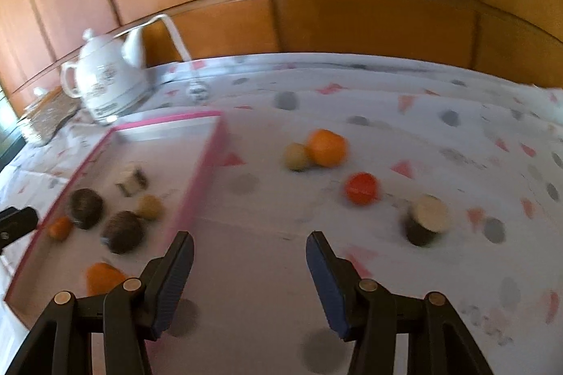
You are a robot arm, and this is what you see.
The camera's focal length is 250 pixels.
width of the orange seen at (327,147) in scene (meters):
0.041
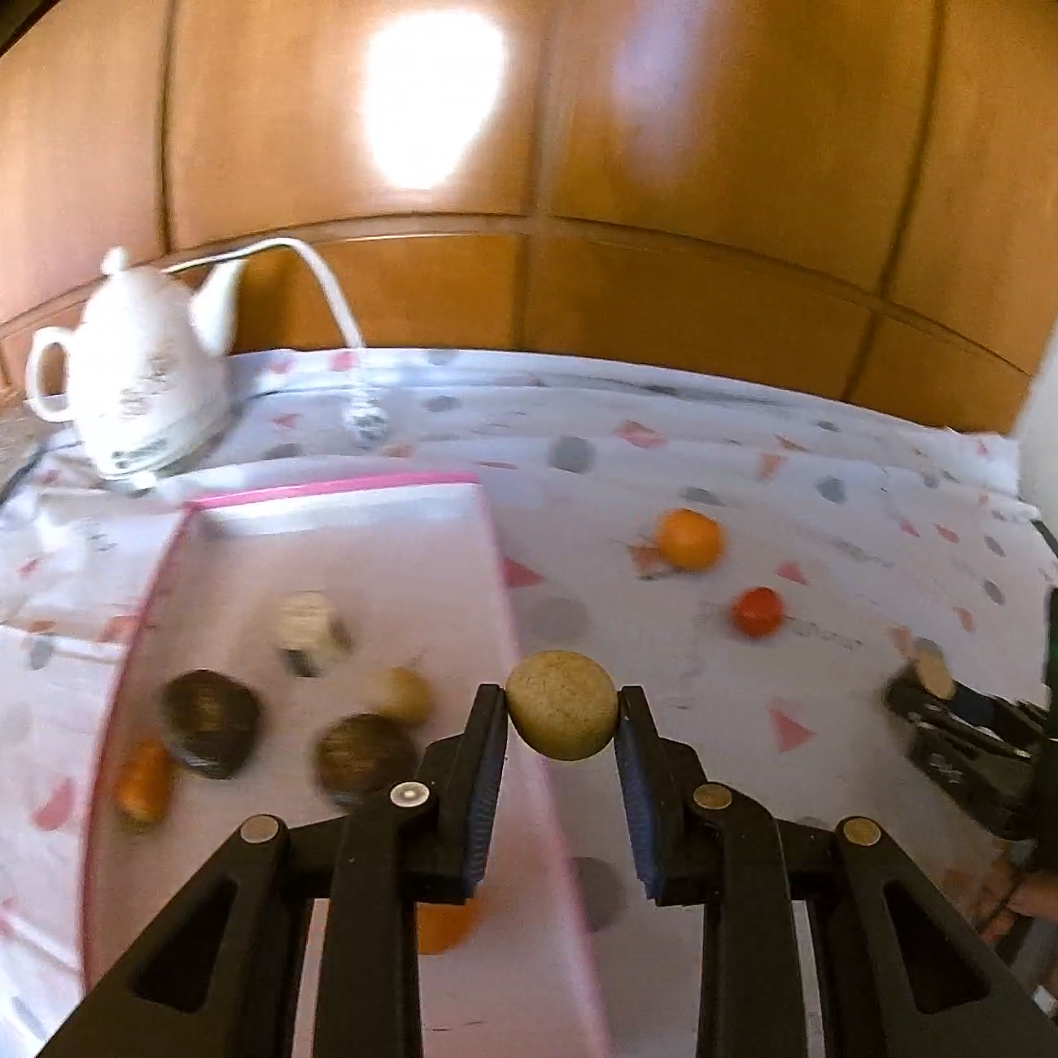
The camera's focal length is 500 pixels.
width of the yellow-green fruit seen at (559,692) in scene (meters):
0.024
